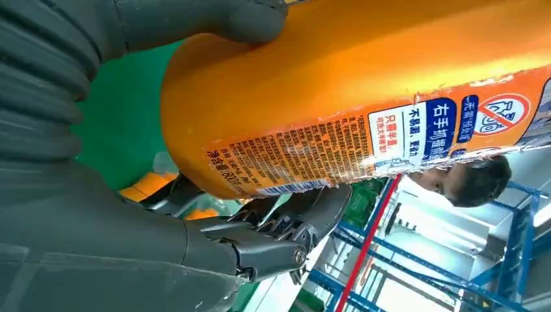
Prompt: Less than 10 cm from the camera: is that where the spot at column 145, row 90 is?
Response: Nope

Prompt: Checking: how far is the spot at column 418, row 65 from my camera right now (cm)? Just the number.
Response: 8.8

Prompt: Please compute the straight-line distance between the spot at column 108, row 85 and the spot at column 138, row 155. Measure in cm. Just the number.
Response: 8.2

